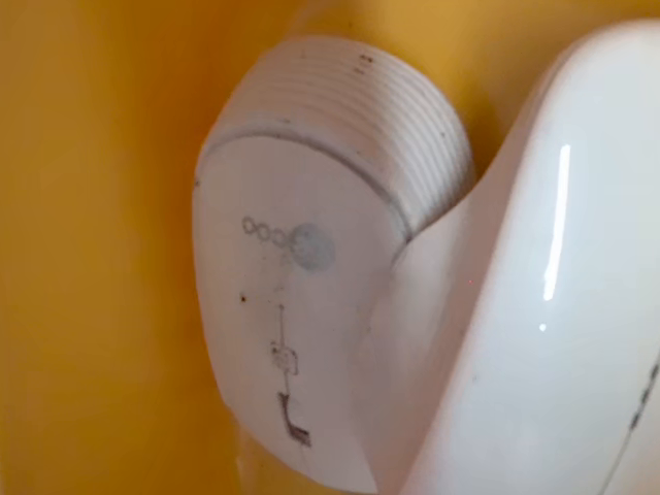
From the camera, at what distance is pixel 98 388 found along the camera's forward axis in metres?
0.15

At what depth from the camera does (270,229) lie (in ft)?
0.43

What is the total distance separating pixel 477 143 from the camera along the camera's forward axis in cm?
14.0

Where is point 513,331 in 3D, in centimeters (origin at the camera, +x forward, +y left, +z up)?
(9.3, -2.6, -1.1)

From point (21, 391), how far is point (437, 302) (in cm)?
8.2

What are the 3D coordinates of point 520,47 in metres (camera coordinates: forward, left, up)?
(0.130, -0.037, 0.036)

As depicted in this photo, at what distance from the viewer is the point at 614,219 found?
0.289ft

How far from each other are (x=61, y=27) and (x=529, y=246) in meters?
0.09

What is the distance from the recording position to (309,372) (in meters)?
0.14

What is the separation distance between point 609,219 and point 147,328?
10.7 centimetres

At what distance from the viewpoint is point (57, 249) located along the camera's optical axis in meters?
0.14

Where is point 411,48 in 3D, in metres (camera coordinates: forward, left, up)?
(0.142, -0.018, 0.038)

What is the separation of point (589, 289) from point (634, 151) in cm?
1.8

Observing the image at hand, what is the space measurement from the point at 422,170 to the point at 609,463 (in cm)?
5.3

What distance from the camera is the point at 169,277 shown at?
162 mm

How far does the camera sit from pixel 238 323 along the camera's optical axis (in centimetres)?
14.2

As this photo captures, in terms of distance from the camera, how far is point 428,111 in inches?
4.75
